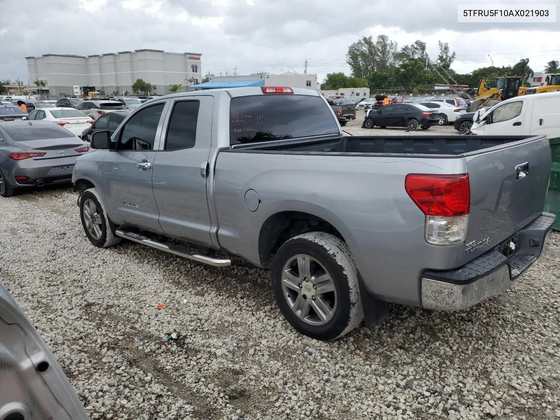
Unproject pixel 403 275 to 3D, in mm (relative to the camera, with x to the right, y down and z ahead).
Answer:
(762, 405, 2670)

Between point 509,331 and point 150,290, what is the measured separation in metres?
3.30

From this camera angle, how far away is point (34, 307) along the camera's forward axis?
162 inches

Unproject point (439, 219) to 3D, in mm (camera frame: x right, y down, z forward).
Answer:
(919, 57, 2480)

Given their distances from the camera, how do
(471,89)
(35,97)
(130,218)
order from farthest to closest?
(35,97), (471,89), (130,218)

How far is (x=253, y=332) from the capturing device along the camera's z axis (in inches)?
140

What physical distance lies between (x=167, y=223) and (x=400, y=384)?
2.65 m

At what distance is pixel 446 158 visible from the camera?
2.46 m

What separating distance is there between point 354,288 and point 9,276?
4.09 metres

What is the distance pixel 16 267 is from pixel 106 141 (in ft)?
6.30

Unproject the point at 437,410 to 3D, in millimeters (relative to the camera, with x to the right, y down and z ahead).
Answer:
(959, 1220, 2631)

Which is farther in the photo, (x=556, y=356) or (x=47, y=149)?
(x=47, y=149)

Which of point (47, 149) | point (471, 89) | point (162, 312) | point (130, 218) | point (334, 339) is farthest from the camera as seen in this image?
point (471, 89)

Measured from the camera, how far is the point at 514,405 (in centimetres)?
264

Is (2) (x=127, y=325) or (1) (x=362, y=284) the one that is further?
(2) (x=127, y=325)

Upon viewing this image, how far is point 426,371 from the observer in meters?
3.00

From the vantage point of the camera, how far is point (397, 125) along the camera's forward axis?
23156 millimetres

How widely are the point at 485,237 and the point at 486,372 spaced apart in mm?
959

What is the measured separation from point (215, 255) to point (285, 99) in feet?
5.57

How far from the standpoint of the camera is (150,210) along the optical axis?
15.0 ft

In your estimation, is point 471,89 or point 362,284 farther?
point 471,89

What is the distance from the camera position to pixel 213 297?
4.20m

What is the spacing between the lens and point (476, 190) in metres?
2.54
